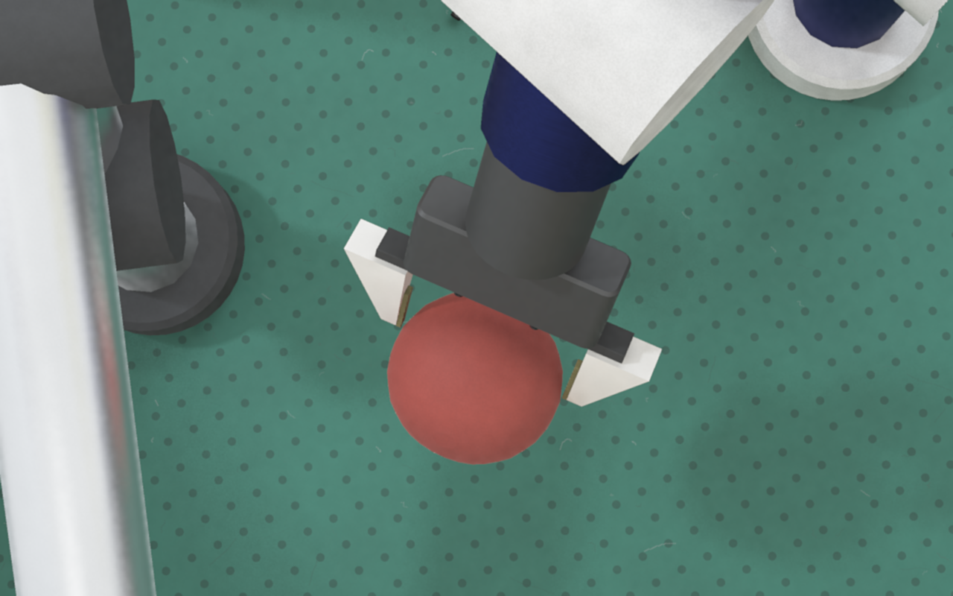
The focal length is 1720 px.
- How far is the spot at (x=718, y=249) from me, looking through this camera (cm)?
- Around 95.6 cm
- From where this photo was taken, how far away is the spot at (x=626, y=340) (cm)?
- Around 71.2 cm
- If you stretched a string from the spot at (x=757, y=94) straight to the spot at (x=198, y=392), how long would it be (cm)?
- Around 35.3 cm
